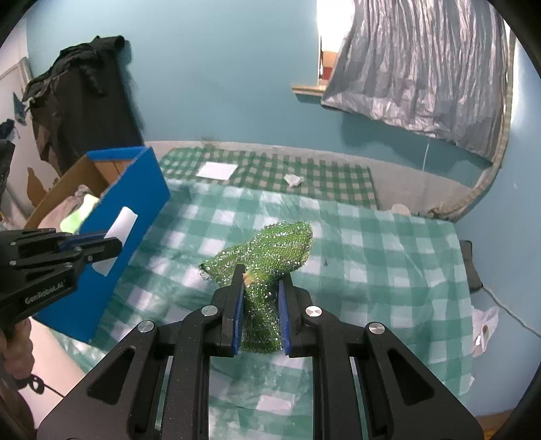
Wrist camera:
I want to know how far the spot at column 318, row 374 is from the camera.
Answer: 5.0 cm or so.
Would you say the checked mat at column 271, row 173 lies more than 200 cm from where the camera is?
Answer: No.
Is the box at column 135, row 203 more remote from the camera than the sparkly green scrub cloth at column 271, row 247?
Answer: Yes.
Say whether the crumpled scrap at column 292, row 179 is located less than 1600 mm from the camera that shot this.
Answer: Yes.
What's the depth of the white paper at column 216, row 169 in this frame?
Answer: Estimated at 100.0 cm.
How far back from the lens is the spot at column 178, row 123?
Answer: Its depth is about 105.1 cm.
